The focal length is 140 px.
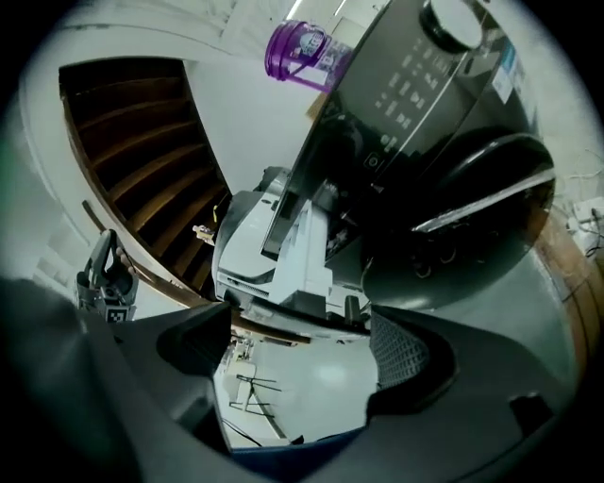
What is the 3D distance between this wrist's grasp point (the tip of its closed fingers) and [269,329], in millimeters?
1631

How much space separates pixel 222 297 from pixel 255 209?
1.957 ft

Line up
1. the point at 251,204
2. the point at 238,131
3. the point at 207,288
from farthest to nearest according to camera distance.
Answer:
the point at 207,288, the point at 238,131, the point at 251,204

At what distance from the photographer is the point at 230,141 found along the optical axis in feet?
4.346

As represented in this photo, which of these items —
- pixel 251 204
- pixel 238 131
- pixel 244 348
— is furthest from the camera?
pixel 244 348

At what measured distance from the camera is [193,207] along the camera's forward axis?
1298 mm

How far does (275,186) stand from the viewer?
3.744 ft

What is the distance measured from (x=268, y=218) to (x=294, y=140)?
1.176m

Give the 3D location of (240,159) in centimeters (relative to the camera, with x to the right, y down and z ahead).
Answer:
(-70.7, -91.1, 147.5)

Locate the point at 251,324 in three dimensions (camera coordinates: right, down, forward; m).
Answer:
(-0.526, 0.933, 1.343)

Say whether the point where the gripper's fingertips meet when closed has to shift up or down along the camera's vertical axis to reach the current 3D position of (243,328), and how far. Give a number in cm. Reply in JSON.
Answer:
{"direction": "down", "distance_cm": 89.8}

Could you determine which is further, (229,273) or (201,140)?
(201,140)

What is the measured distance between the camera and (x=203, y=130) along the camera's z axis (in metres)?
1.201

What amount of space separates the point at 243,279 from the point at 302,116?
5.031 feet

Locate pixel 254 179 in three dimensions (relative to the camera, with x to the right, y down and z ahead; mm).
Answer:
(-573, -718, 1645)

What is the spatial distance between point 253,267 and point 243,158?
4.680 feet

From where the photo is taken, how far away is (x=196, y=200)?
1.352 m

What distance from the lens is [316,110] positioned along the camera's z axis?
2.821 feet

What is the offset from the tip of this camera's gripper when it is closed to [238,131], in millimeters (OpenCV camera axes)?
(-667, -1201, 1154)

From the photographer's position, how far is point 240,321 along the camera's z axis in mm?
1318

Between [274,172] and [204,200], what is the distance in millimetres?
878

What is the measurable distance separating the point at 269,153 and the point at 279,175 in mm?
481

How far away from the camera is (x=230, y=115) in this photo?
3.739 feet

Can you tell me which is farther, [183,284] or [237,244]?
[183,284]

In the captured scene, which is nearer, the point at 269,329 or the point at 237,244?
the point at 237,244

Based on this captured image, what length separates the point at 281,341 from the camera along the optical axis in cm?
157.2
